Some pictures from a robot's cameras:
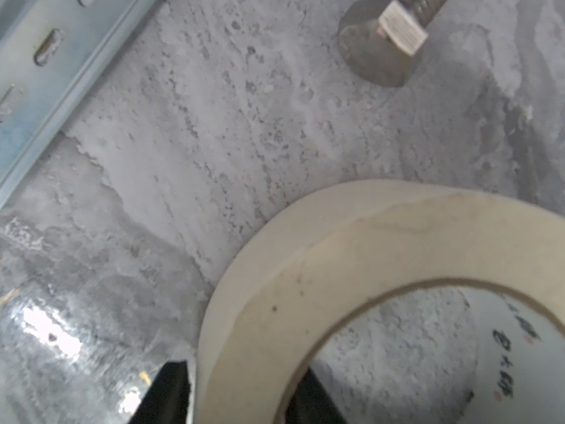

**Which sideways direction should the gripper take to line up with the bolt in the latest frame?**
Right

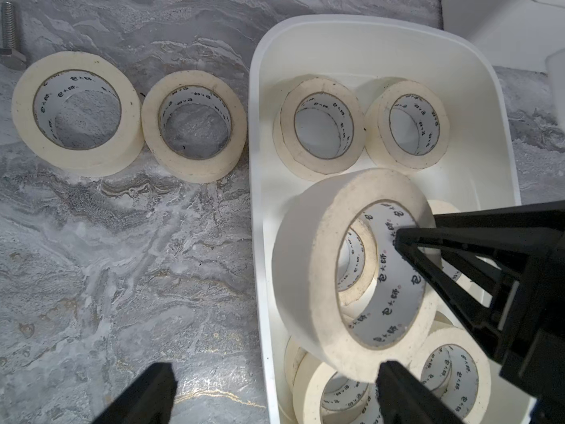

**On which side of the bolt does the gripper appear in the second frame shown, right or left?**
Right

